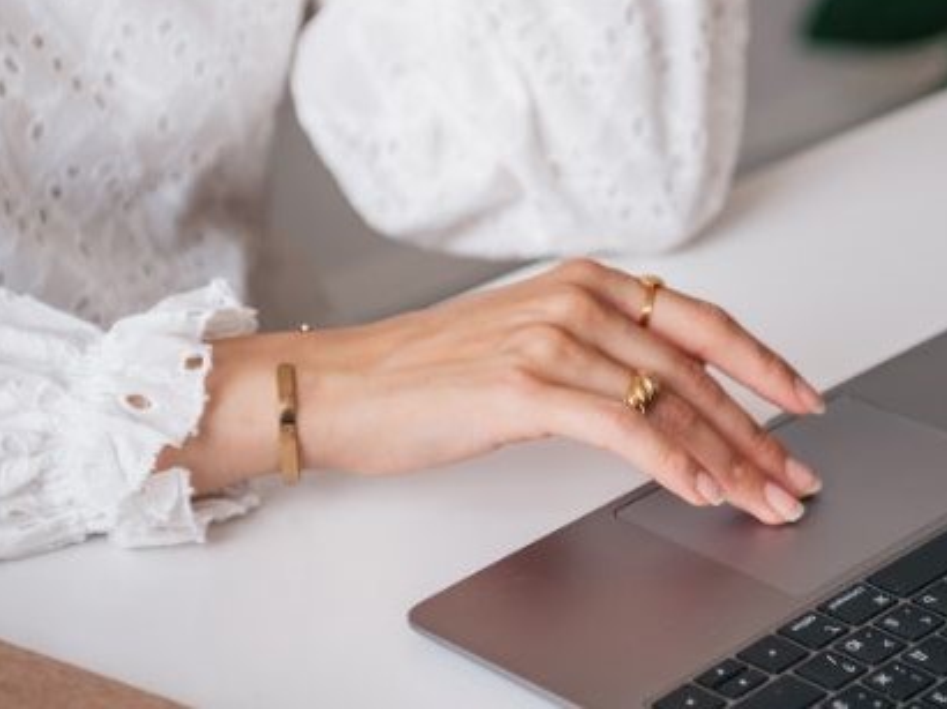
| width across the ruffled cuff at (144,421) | 8 centimeters. |
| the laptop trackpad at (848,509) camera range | 121 centimeters. |
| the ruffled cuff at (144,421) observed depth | 124 centimeters. |
